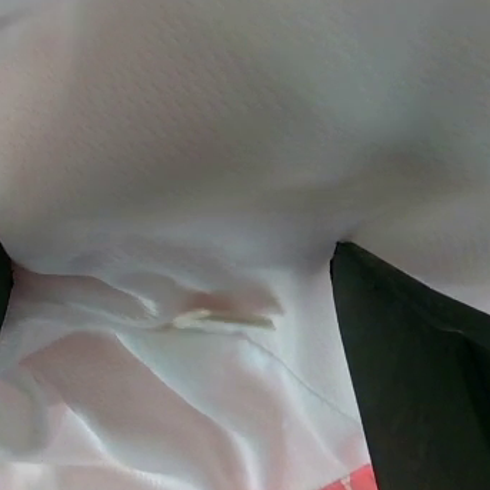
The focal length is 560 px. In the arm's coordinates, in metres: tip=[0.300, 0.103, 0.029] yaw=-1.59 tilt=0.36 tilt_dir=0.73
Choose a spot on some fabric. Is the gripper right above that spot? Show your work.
Fabric: at (176, 67)
Spot straight below the gripper: (169, 253)
Gap right in the picture ≈ 0.004 m
Gap up in the picture ≈ 0.054 m
Picture right, in the arm's axes = (cos(yaw), sin(yaw)) = (cos(-1.59), sin(-1.59)) = (-0.019, -1.000)
Picture up, in the arm's axes = (-sin(yaw), cos(yaw)) = (1.000, -0.019)
Move = gap right × picture right + gap up × picture up = 0.004 × (-0.019, -1.000) + 0.054 × (1.000, -0.019) = (0.054, -0.005) m
New position = tip + move = (0.300, 0.103) + (0.054, -0.005) = (0.354, 0.098) m
Distance to move = √(0.054² + (-0.005)²) = 0.054 m
Lined up (within 0.02 m)? 0.054 ≥ 0.02, so no
